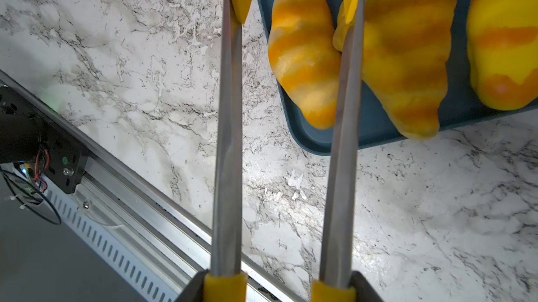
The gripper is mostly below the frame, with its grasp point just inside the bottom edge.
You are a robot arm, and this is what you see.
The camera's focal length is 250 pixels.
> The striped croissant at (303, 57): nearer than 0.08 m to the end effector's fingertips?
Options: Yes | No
No
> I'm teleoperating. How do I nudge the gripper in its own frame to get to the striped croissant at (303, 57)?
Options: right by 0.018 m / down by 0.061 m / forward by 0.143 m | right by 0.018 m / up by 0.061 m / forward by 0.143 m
right by 0.018 m / up by 0.061 m / forward by 0.143 m
